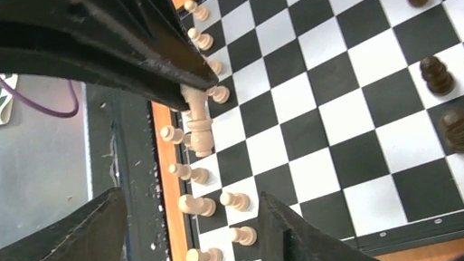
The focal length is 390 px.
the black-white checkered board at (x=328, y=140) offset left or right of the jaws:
Right: 0.102 m.
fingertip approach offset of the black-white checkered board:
0.122 m.
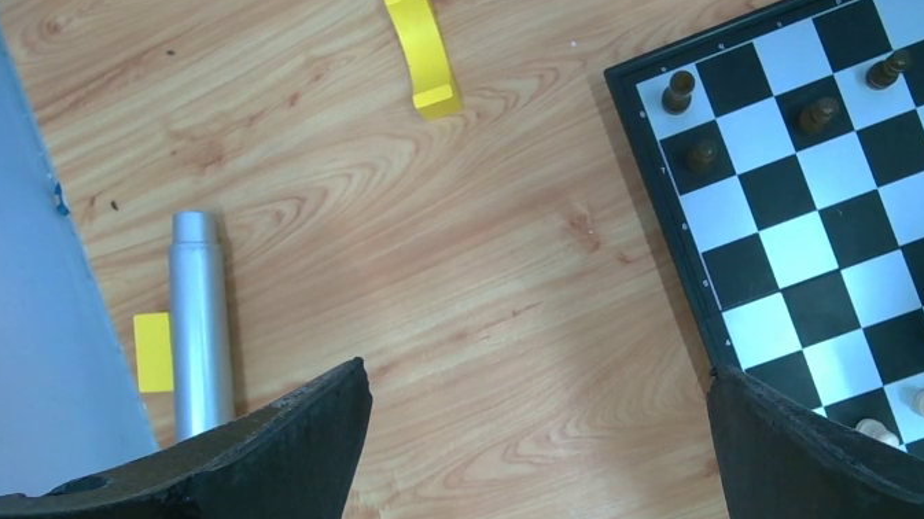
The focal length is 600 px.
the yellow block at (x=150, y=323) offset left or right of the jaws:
Left: 0.250 m.
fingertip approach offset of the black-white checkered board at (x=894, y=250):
0.157 m.
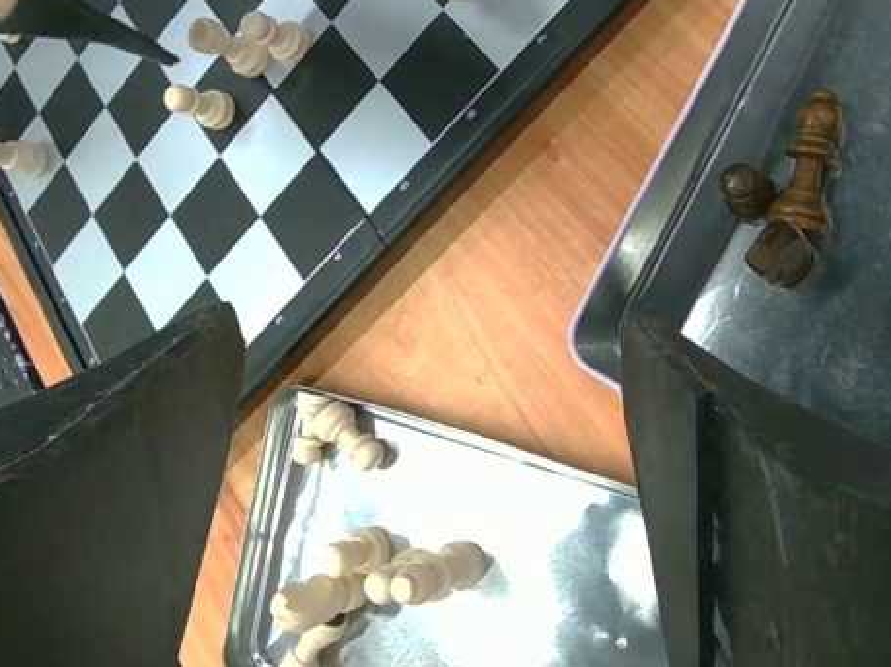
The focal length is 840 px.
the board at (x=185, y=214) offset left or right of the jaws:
Left: 0.110 m.
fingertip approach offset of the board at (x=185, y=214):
0.146 m.
